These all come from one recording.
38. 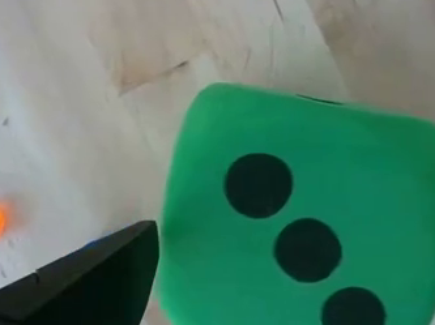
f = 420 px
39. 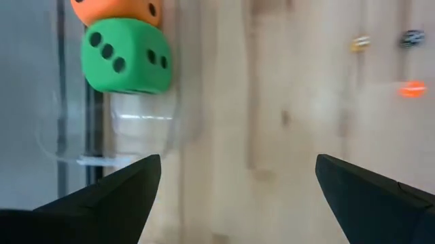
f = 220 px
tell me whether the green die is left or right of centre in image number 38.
right
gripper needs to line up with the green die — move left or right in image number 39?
left
